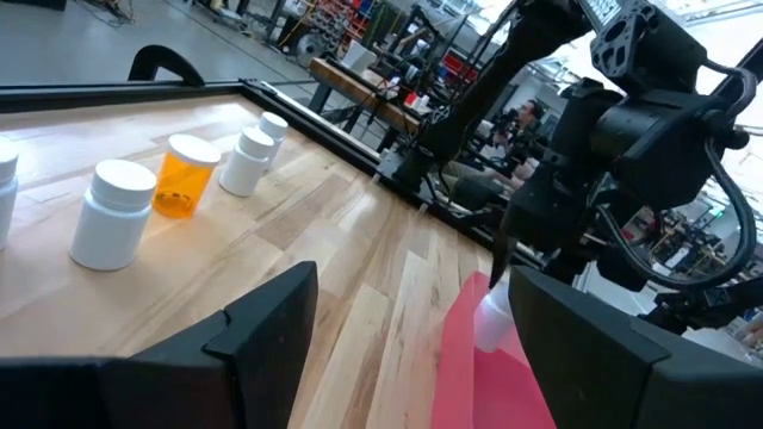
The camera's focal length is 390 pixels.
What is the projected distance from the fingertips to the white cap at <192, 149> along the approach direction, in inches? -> Around 9.4 in to go.
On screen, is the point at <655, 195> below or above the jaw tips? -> In the picture, the point at <655, 195> is above the jaw tips.
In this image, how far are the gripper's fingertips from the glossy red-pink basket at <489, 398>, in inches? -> It measures 12.9 in.
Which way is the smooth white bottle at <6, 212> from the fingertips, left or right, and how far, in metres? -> Approximately 0.236 m left.
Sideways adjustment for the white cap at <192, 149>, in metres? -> 0.179 m left to line up with the white cap at <192, 149>.
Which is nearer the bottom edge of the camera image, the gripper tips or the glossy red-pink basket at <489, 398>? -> The glossy red-pink basket at <489, 398> is closer to the bottom edge than the gripper tips.
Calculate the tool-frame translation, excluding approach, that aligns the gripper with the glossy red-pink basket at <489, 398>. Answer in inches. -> Aligning the claw with the glossy red-pink basket at <489, 398> in the gripper's own frame takes 3.7 in right and 9.6 in down.
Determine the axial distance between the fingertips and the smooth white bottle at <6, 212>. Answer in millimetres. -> Around 118 mm forward.
